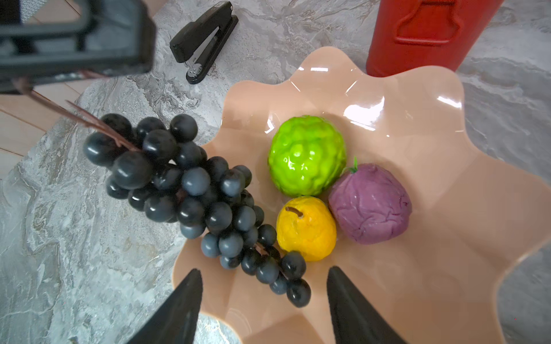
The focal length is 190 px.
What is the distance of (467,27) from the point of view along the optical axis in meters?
0.15

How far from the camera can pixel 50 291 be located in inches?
10.30

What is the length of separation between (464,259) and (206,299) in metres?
0.18

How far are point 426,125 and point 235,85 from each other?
6.85 inches

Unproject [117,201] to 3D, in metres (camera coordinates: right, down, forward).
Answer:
(-0.215, 0.046, 0.286)

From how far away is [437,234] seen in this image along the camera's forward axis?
139mm

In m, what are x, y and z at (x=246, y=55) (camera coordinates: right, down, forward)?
(-0.027, -0.178, 0.323)

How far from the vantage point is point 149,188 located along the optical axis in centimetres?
12.1

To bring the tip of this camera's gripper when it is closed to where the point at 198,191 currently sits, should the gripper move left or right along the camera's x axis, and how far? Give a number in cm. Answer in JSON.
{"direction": "left", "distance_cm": 3.9}

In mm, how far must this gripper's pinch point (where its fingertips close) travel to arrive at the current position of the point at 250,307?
74

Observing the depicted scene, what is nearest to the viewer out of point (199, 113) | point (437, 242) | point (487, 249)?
point (487, 249)

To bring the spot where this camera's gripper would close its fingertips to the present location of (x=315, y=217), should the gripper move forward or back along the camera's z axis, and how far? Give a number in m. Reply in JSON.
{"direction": "forward", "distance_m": 0.049}

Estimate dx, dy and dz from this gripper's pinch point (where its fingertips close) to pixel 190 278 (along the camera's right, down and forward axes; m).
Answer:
(-0.029, -0.007, -0.012)

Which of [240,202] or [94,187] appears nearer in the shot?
[240,202]

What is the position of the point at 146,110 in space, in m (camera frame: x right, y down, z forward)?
(-0.208, -0.099, 0.347)

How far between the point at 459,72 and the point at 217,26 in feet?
1.14

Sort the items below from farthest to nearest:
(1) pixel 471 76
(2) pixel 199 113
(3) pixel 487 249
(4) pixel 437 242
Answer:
(2) pixel 199 113, (1) pixel 471 76, (4) pixel 437 242, (3) pixel 487 249

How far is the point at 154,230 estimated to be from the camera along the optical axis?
24.8 centimetres

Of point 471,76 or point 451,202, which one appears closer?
point 451,202

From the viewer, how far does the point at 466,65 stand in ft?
0.69

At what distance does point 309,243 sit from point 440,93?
145 millimetres

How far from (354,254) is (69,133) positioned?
1.794 ft

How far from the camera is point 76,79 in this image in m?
0.06

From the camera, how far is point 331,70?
7.40 inches

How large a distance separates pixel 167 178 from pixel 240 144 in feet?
0.35

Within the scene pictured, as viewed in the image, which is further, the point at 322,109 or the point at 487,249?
the point at 322,109

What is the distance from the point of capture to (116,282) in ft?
0.78
